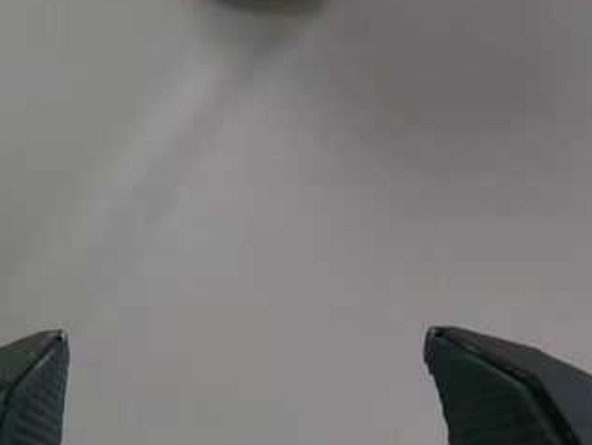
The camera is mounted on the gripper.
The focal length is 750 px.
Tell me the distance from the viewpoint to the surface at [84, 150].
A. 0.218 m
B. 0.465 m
A
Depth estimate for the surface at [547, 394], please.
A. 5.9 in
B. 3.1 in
B
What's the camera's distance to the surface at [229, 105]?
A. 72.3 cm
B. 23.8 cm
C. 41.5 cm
B
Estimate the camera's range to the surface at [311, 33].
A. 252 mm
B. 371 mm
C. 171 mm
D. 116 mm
A
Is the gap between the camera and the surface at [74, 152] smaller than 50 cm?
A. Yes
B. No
A
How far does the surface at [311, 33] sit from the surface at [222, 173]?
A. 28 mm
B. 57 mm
B
